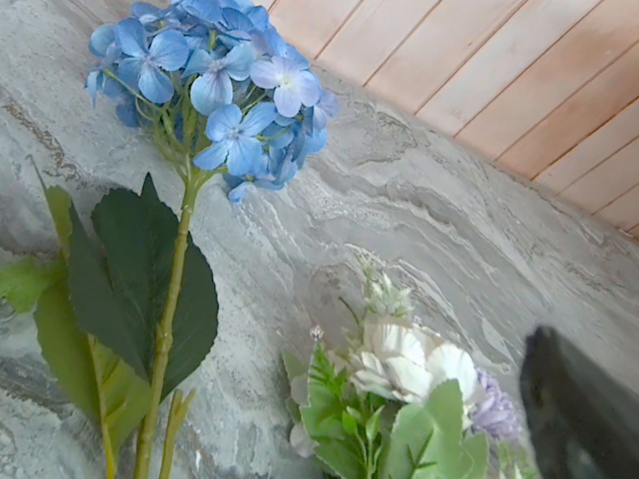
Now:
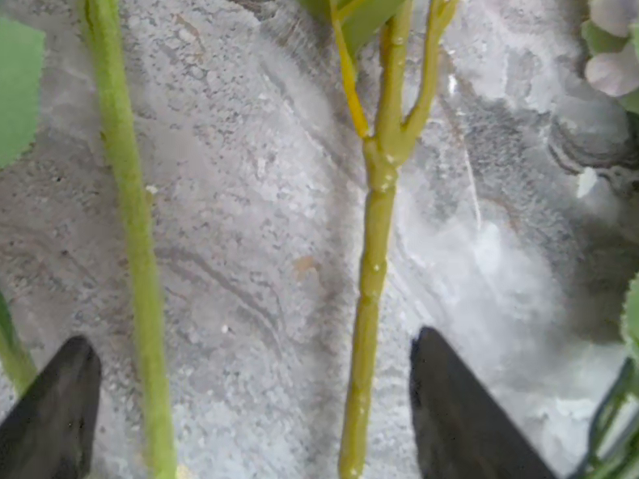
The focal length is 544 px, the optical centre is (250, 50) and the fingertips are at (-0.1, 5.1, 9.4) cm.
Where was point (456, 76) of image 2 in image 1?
[201, 451]
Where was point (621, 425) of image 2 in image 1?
out of view
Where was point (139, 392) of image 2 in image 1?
out of view
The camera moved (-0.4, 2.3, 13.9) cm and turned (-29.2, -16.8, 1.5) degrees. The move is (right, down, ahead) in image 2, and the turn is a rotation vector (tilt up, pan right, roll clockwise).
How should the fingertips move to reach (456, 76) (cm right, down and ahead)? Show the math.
In image 1: (201, 451)
Lens distortion: small
Corrected for the turn = (201, 451) rotated by (29.2, 16.8, -1.5) degrees = (365, 120)
Parallax in x = 365 - 456 = -91 px
Pixels from centre = 365 - 250 = 115 px
Depth = (focal length · move right - pixels from centre · move ahead) / parallax = (544 · (-0.4) - 115 · 13.9) / (-91) = (-217.6 - 1598.5) / (-91) = -1816.1 / (-91) = 20.0 cm
Right of the camera = (x - centre x) · depth / focal length = (456 - 250) · 20.0 / 544 = 7.6 cm
Down from the camera = (y - centre y) · depth / focal length = (76 - 50) · 20.0 / 544 = 1.0 cm
From the fingertips = (right, down, depth) - fingertips = (7.6, 1.0, 20.0) - (-0.1, 5.1, 9.4) = (7.7, -4.1, 10.6) cm
Between the fingers? no
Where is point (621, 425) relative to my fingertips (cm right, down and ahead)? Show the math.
In image 1: out of view, so can't triangulate
Depth ≈ 15.1 cm
Right of the camera ≈ 10.4 cm
Down from the camera ≈ 9.7 cm
From the fingertips = (right, down, depth) - fingertips = (10.4, 9.7, 15.1) - (-0.1, 5.1, 9.4) = (10.5, 4.6, 5.7) cm
Between the fingers? no
